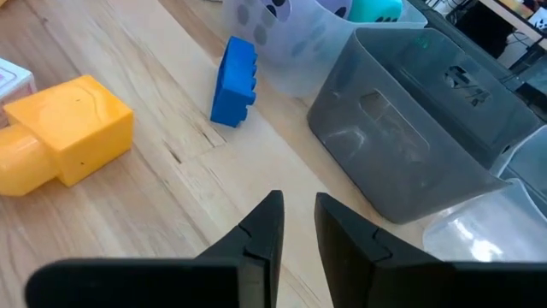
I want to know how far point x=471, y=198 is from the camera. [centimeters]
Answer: Relative to the camera, point x=471, y=198 sits at a depth of 16.6 cm.
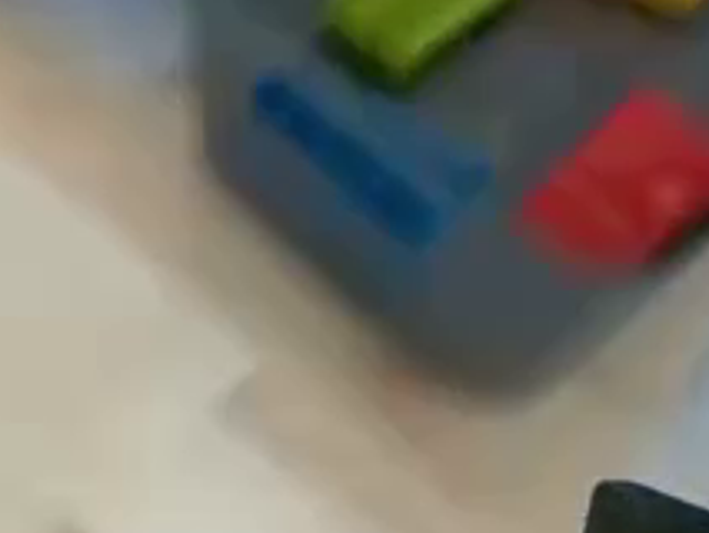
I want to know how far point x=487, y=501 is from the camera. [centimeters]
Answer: Relative to the camera, point x=487, y=501 sits at a depth of 27.9 cm.
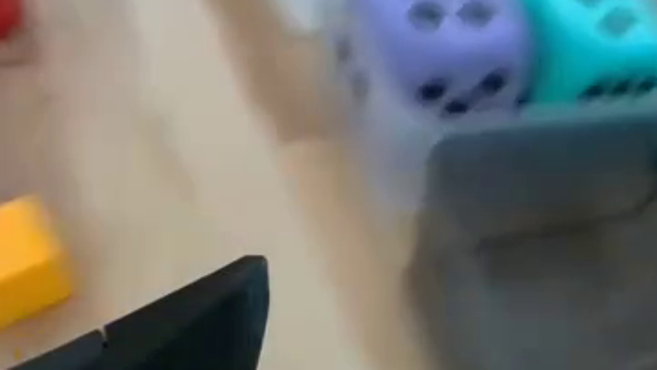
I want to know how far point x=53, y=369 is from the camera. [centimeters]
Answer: Relative to the camera, point x=53, y=369 sits at a depth of 7.0 cm.
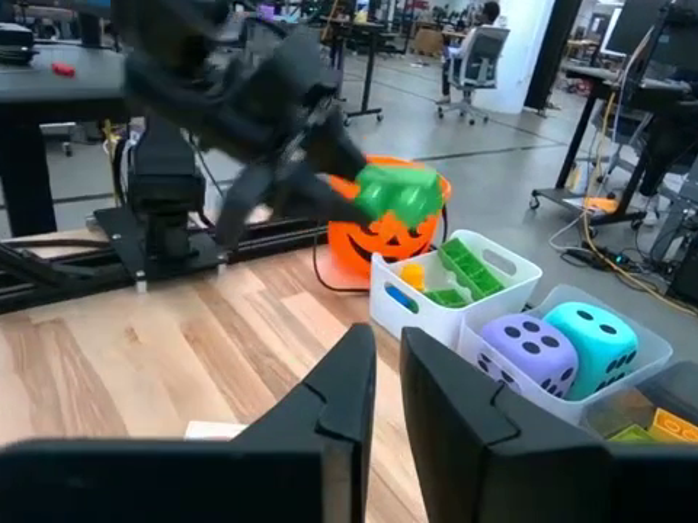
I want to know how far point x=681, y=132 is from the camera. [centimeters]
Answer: Relative to the camera, point x=681, y=132 sits at a depth of 286.3 cm.
